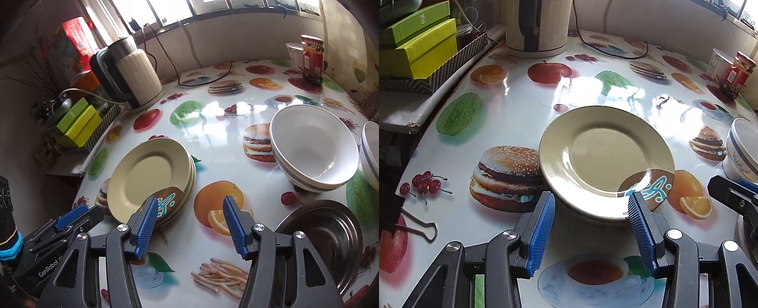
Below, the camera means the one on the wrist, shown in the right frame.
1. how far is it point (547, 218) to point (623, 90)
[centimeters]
It's about 29.6 cm.
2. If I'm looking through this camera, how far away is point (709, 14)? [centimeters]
I'd estimate 40.1 cm.
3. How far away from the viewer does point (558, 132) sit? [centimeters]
21.5 cm or so.
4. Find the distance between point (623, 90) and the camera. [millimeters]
Around 331 mm.
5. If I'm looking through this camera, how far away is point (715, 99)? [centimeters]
Approximately 37.1 cm.
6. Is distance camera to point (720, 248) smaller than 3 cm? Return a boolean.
false
